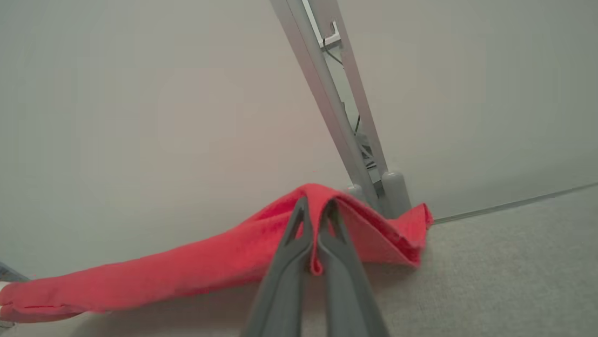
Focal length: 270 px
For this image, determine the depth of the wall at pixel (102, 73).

41.4 cm

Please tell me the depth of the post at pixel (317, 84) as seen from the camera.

38.0 cm

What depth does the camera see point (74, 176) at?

54.9 cm

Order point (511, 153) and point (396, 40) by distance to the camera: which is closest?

point (396, 40)

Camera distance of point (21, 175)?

57.0 cm

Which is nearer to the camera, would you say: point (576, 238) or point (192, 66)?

point (576, 238)

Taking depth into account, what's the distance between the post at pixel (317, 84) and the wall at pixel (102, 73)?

32.3 cm

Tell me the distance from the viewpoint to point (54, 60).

41.0 cm

